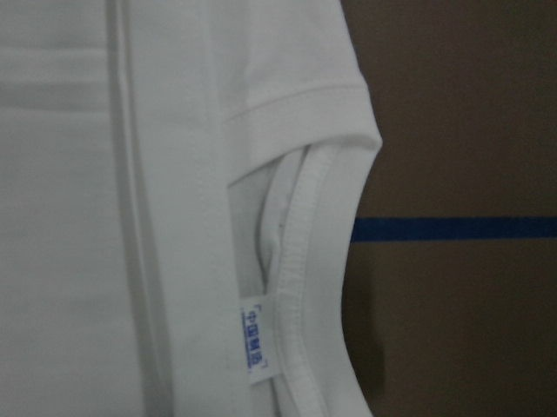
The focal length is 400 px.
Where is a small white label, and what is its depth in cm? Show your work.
Pixel: (256, 307)
Endpoints: (254, 296), (264, 379)
Apparent size = √((264 - 254)² + (379 - 296)²) = 84 px
Real size ≈ 3.0 cm
Depth = focal length · real size / apparent size = 400 · 3.0 / 84 = 14.3 cm
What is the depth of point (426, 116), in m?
0.170
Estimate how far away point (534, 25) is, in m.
0.189
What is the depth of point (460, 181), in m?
0.174
